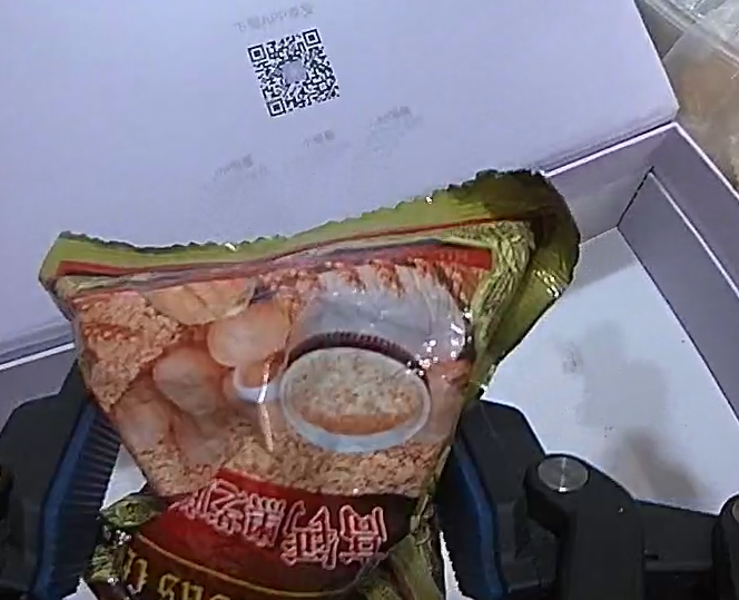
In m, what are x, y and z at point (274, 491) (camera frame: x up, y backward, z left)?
(-0.021, -0.073, 0.010)

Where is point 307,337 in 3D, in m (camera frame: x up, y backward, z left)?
(-0.004, -0.080, 0.007)

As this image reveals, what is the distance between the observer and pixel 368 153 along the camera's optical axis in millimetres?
163

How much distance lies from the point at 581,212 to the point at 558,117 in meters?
0.041

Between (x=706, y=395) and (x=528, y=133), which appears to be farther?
(x=706, y=395)

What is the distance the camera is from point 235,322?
8.3 centimetres

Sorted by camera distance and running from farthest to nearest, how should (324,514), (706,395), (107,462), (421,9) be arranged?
(706,395) → (421,9) → (107,462) → (324,514)

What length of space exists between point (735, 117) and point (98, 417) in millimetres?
194

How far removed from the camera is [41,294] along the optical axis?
0.146m

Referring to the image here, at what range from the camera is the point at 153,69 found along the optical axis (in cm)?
15.1

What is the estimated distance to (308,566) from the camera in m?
0.072

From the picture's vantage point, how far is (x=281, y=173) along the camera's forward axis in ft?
0.520

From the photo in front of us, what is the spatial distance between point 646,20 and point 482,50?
61 mm

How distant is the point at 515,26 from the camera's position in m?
0.174

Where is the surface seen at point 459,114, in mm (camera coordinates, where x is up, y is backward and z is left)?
(47, -169, -24)

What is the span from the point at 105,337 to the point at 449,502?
0.053m

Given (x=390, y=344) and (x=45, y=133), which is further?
(x=45, y=133)

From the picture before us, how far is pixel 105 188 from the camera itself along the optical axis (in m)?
0.149

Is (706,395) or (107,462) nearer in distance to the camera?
(107,462)

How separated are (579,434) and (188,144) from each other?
0.143 m

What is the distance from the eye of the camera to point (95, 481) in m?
0.089

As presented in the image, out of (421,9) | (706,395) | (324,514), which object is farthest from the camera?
(706,395)

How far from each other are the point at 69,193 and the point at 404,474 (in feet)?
0.360
